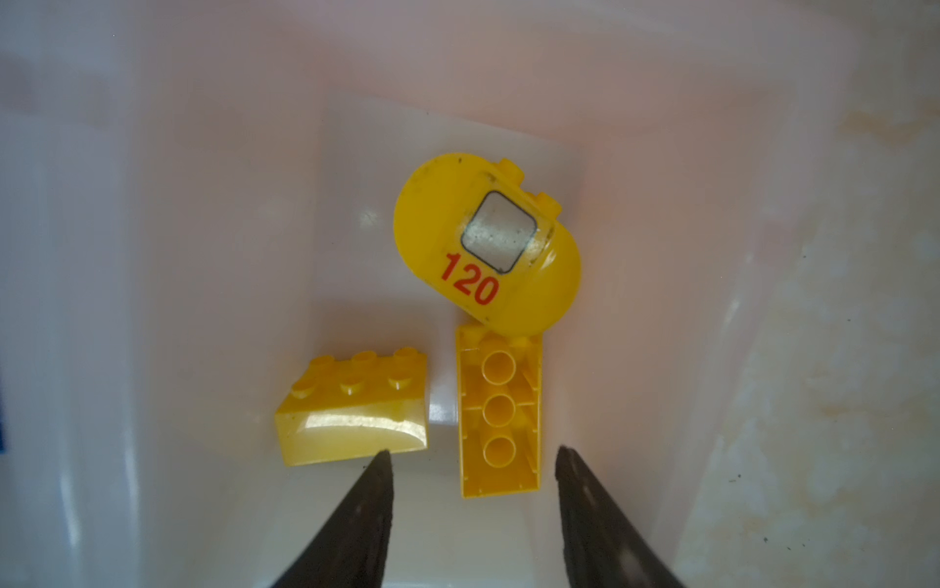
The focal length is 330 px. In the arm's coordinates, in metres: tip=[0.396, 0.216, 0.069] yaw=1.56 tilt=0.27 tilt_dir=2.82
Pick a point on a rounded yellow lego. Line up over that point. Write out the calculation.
Rounded yellow lego: at (481, 239)
Where the gripper would land: (463, 404)
Offset right in the picture ≈ 0.004 m
Offset up in the picture ≈ 0.060 m
Picture right, in the arm's axes = (cos(yaw), sin(yaw)) = (cos(1.56), sin(1.56)) = (0.011, 1.000)
Picture up, in the arm's axes = (-sin(yaw), cos(yaw)) = (-1.000, 0.011)
Move = offset right × picture right + offset up × picture up = 0.004 × (0.011, 1.000) + 0.060 × (-1.000, 0.011) = (-0.060, 0.005) m
Target = tip + move = (0.396, 0.216) + (-0.060, 0.005) = (0.336, 0.221) m
Distance to move = √((-0.060)² + 0.005²) = 0.060 m
Already lined up (within 0.02 m)? 0.060 ≥ 0.02, so no
